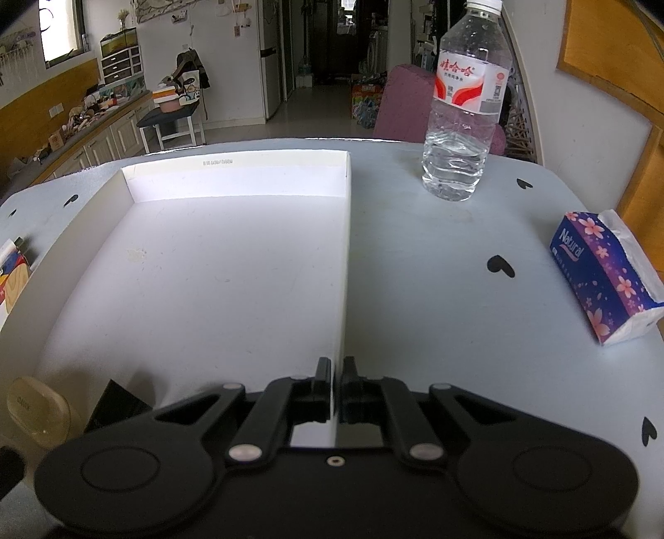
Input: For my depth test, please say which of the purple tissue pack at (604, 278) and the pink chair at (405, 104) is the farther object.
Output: the pink chair
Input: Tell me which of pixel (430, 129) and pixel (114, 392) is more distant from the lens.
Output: pixel (430, 129)
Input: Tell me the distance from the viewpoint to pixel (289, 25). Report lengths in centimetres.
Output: 252.1 centimeters
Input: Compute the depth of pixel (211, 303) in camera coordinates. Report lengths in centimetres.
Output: 21.5 centimeters
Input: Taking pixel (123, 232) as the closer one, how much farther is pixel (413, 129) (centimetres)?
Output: 47.1 centimeters
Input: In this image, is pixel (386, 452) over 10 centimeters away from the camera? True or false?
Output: false
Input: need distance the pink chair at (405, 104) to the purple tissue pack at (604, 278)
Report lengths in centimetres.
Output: 82.4 centimeters
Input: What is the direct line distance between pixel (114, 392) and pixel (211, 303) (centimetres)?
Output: 9.8 centimeters
